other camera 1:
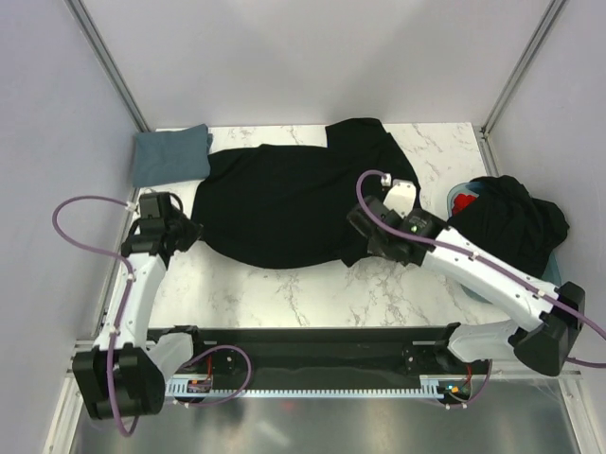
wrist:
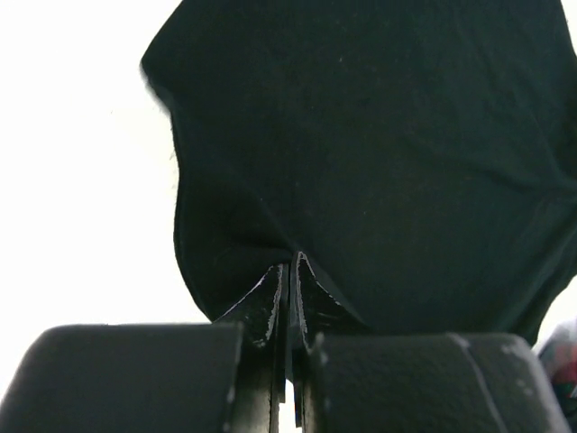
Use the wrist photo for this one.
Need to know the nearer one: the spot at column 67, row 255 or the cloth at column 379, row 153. The spot at column 67, row 255.
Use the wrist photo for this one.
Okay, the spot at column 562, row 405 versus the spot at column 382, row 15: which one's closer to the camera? The spot at column 382, row 15.
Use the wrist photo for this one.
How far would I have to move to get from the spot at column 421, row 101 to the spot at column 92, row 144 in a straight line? Approx. 27.7 centimeters.
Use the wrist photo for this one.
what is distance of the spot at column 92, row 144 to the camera Approx. 21.3 centimeters.
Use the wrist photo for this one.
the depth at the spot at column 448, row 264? Approx. 42.2 centimeters.
